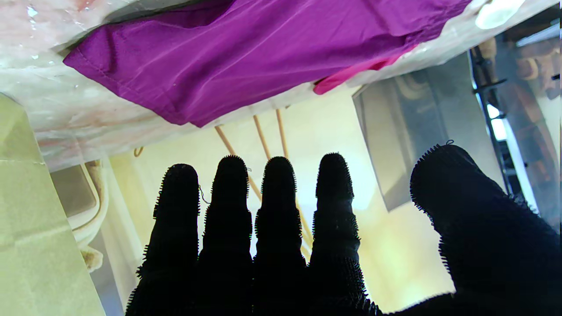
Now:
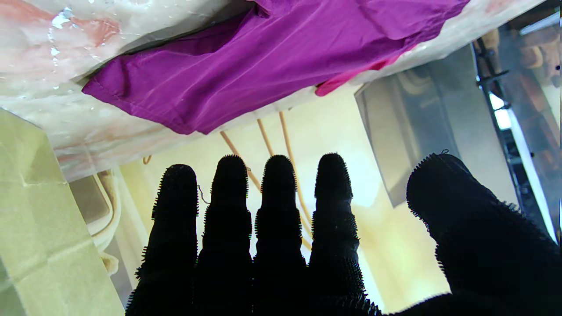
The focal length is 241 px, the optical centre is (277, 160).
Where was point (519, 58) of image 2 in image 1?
[515, 69]
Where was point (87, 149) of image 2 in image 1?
[73, 135]
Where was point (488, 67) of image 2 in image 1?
[485, 76]
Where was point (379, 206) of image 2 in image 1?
[374, 209]
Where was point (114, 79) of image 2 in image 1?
[99, 51]
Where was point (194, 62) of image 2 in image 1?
[186, 39]
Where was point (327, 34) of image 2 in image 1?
[328, 23]
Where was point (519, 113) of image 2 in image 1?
[514, 123]
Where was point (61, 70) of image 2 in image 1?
[40, 36]
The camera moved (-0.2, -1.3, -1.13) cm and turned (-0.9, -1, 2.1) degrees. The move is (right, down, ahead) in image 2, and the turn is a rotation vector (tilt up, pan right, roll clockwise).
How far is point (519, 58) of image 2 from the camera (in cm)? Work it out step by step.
In image 1: (515, 69)
Lens distortion: too large to triangulate
Depth by eye ≈ 128.0 cm
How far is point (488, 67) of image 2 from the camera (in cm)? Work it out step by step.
In image 1: (485, 76)
Lens distortion: small
Corrected for the turn = (485, 76) rotated by (0.9, 1, -2.1) degrees = (490, 63)
Parallax in y = 63 − 67 = -4 px, too small to triangulate
Depth by eye ≈ 118.3 cm
